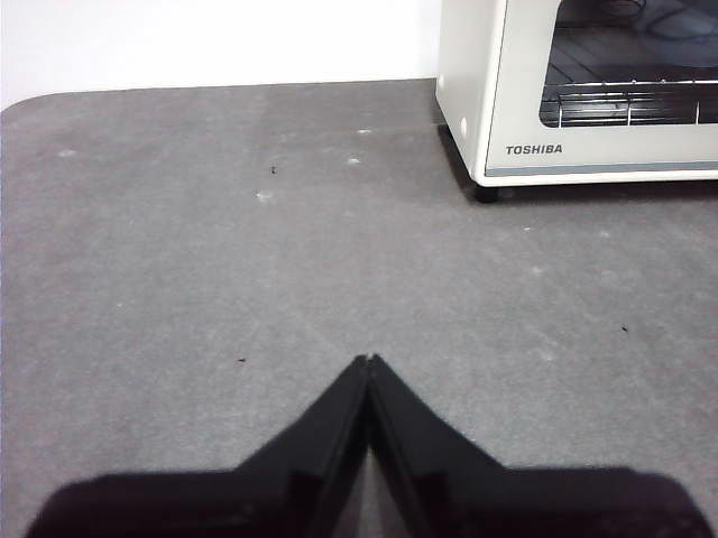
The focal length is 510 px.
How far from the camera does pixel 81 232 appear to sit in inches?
15.07

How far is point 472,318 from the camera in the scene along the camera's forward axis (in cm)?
30.4

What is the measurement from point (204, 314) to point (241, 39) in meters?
0.467

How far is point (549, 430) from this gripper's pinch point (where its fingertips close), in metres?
0.151

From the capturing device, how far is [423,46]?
26.41 inches

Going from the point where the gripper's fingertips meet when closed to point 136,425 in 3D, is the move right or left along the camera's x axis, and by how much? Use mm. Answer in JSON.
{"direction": "left", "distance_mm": 111}

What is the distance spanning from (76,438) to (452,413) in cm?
17.7

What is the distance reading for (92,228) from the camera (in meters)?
0.387

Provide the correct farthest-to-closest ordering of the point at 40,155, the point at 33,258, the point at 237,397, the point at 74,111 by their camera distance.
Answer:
the point at 74,111, the point at 40,155, the point at 33,258, the point at 237,397

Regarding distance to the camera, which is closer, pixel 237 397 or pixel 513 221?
pixel 237 397

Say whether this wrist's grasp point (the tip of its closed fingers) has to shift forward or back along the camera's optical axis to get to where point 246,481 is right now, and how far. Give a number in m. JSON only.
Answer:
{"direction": "back", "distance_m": 0.067}

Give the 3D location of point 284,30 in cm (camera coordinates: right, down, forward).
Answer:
(-10.5, -30.1, 64.4)

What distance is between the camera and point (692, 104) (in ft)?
1.188

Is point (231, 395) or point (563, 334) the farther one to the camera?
point (563, 334)

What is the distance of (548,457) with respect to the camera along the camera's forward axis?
229 mm

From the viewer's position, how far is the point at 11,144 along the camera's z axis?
52.1cm

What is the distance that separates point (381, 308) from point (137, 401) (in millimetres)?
142

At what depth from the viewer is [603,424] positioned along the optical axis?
0.243m

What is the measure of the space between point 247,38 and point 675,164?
0.509 metres

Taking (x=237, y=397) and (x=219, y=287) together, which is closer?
(x=237, y=397)

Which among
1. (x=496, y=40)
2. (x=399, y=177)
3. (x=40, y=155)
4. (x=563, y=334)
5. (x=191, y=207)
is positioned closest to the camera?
(x=563, y=334)

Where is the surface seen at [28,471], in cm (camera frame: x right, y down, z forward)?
(-15.0, 8.9, 22.5)

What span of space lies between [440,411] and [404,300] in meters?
0.086

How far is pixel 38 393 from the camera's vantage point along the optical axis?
26.0 centimetres

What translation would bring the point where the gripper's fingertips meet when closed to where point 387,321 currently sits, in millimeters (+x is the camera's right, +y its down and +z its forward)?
(11, 1, 179)

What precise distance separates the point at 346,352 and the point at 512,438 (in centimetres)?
9.6

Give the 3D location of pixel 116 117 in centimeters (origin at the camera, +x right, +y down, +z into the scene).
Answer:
(-28.5, -17.3, 58.1)
